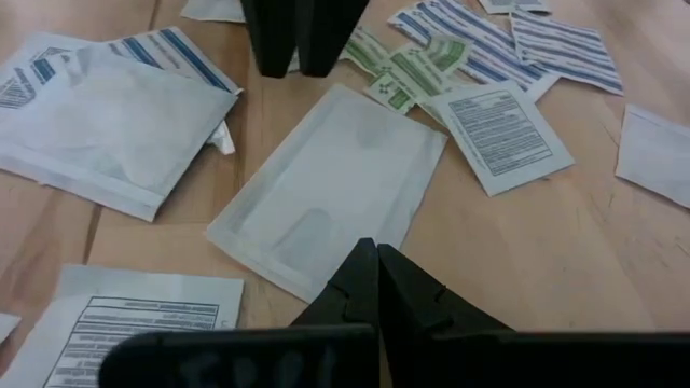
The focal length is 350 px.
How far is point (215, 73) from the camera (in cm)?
14.7
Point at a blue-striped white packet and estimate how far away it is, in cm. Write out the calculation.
Pixel: (562, 47)
Edge pixels: (513, 32), (614, 65)
Apparent span = √((614 - 513)² + (65 - 32)²) = 106 px
Actual span ≈ 6.0 cm
Depth = focal length · actual span / apparent span = 350 · 6.0 / 106 = 19.8 cm
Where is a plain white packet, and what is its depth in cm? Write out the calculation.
Pixel: (334, 192)
Edge pixels: (279, 145), (394, 246)
Apparent span = √((394 - 279)² + (246 - 145)²) = 153 px
Actual span ≈ 5.6 cm
Depth = focal length · actual span / apparent span = 350 · 5.6 / 153 = 12.8 cm
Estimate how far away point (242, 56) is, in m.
0.157
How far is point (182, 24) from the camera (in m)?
0.163
